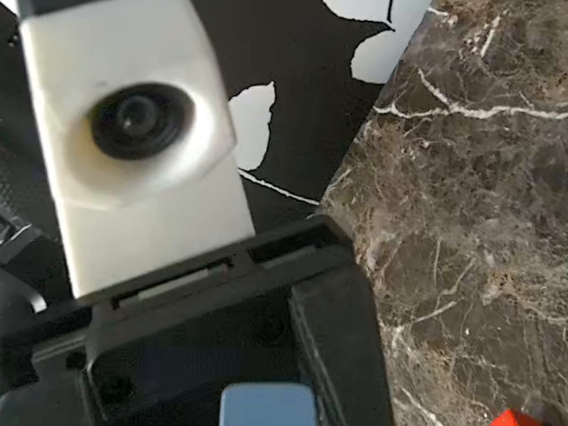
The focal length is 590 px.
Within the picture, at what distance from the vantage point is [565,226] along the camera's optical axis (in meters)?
0.40

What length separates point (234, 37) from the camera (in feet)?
2.12

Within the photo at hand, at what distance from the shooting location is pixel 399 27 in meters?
0.69

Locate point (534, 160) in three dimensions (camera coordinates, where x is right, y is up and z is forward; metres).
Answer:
(0.185, 0.038, 0.440)

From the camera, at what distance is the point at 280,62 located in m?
0.67

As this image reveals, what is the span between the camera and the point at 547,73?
0.46 m

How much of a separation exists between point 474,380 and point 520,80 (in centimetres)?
22.6

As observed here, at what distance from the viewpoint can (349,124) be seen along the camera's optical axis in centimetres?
71.6

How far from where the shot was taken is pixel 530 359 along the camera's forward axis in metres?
0.39

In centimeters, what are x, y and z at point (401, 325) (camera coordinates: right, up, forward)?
(9.6, -8.5, 49.8)

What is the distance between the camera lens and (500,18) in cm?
52.9

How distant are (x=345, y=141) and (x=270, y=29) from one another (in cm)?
16.0

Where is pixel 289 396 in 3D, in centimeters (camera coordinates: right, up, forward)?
(0.1, -2.4, 8.5)

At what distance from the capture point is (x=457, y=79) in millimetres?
553
